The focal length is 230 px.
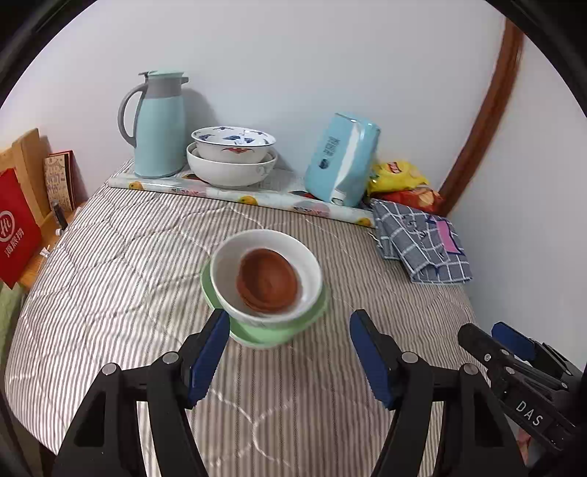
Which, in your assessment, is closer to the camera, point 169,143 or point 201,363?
point 201,363

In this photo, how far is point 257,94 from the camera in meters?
0.433

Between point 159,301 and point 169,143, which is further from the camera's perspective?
point 169,143

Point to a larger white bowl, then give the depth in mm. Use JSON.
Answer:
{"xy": [231, 173], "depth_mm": 379}

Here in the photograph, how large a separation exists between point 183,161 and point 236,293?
0.401 meters

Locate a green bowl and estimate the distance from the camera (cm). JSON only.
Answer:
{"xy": [264, 336], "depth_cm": 22.7}

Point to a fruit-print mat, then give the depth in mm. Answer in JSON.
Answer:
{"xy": [257, 196], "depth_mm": 419}

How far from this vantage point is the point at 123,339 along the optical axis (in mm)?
208

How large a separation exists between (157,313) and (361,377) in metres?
0.276

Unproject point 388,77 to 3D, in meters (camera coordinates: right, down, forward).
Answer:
(0.249, -0.448, 0.395)

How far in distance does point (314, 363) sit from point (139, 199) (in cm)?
42.9

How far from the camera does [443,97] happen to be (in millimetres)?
408

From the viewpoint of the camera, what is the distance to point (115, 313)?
0.224m

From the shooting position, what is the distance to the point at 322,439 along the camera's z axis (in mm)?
191

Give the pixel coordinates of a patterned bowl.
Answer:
(235, 141)

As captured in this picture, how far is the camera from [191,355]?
0.074 metres

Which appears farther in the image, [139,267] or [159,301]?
[139,267]

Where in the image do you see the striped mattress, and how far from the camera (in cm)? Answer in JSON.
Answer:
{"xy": [121, 279], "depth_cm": 25.8}

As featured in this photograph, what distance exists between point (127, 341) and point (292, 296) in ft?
0.704

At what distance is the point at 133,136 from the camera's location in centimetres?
34.9

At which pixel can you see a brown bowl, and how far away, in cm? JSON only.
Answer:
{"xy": [267, 281], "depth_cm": 25.5}

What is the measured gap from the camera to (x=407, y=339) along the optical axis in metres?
0.310

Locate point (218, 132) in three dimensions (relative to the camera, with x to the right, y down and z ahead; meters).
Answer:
(-0.169, -0.292, 0.461)
